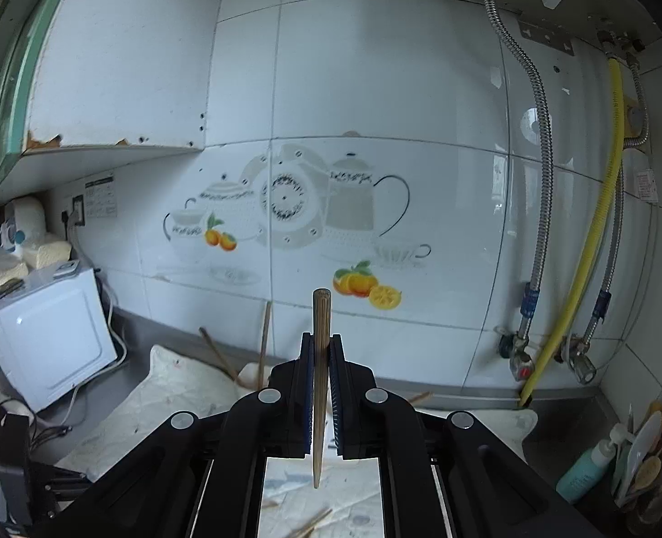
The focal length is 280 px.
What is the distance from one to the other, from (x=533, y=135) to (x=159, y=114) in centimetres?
50.5

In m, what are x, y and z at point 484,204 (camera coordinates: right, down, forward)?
(0.201, -0.084, 0.319)

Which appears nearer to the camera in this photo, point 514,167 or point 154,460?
point 154,460

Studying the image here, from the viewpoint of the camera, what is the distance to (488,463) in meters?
0.052

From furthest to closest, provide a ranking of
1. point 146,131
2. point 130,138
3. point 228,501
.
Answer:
point 146,131, point 130,138, point 228,501

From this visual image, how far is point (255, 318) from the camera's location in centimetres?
45.9

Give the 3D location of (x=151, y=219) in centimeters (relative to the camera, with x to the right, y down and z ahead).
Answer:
(-35.2, -9.9, 46.3)

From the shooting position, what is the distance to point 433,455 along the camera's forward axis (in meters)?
0.066

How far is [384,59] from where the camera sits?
0.964 feet

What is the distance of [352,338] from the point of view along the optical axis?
0.423m

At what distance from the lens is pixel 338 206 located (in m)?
0.370

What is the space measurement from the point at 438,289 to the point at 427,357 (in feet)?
0.367

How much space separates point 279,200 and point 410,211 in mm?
182

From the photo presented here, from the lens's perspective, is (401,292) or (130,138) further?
(401,292)

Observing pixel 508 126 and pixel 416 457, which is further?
pixel 508 126

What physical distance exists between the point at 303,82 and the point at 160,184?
31.4 centimetres

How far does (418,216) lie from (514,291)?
0.180 meters

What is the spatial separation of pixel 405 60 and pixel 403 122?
0.309 feet

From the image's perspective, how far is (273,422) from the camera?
73mm

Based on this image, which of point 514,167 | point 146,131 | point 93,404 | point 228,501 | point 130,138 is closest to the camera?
point 228,501

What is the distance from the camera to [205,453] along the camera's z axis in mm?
63

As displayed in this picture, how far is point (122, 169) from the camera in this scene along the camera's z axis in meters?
0.451

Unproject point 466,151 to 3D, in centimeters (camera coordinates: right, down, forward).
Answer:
(17.5, -15.0, 30.7)
